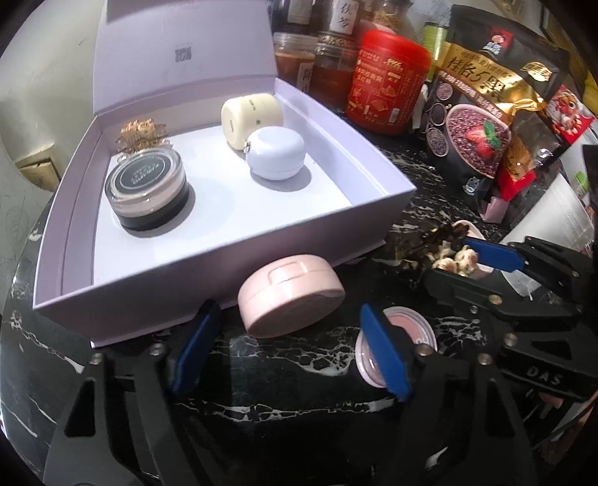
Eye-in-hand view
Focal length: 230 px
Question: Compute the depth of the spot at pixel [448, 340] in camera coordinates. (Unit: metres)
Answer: Roughly 0.128 m from the viewpoint.

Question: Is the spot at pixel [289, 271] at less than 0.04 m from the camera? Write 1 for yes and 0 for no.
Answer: 0

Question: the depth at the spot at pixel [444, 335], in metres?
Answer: About 0.130 m.

